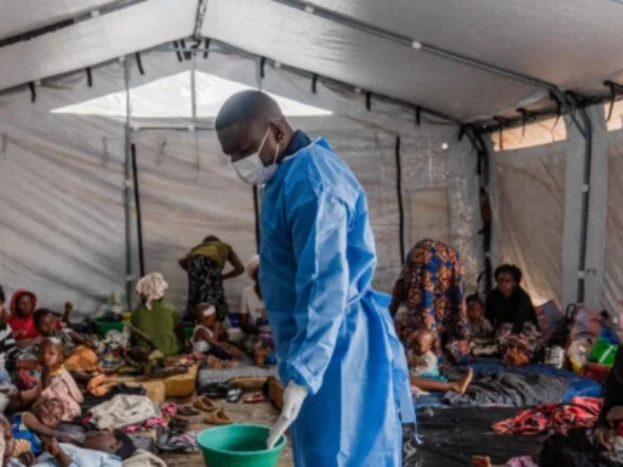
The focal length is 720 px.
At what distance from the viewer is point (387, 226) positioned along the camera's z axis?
26.0 feet

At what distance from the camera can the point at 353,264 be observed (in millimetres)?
2249

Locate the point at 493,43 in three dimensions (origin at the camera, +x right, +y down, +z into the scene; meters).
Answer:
(1.25, -1.31, 5.13)

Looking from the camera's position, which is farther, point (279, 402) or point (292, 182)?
point (279, 402)

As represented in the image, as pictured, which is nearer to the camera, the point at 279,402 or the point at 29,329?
the point at 279,402

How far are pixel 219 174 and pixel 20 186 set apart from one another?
2.04 m

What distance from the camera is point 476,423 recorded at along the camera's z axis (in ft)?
14.6

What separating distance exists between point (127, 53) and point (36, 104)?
107 centimetres

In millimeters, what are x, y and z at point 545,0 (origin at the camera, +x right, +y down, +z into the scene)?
(1284, -1287, 4122)

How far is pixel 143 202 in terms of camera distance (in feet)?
24.4

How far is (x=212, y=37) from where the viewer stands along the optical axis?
7.35 m

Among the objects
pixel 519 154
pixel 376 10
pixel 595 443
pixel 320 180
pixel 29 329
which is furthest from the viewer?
pixel 519 154

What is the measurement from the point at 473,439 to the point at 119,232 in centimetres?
454

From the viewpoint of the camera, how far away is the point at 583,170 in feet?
20.6

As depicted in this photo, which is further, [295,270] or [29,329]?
[29,329]

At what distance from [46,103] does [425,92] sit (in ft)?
12.5

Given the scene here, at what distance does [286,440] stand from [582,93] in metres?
3.85

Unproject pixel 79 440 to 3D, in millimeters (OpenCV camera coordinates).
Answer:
(-1277, 1139, 3839)

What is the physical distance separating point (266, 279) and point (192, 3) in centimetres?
444

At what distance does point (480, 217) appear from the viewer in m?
8.13

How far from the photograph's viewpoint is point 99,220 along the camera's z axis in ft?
24.1

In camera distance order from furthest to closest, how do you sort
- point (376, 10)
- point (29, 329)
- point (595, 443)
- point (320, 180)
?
point (29, 329) → point (376, 10) → point (595, 443) → point (320, 180)

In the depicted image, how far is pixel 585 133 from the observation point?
20.3 feet
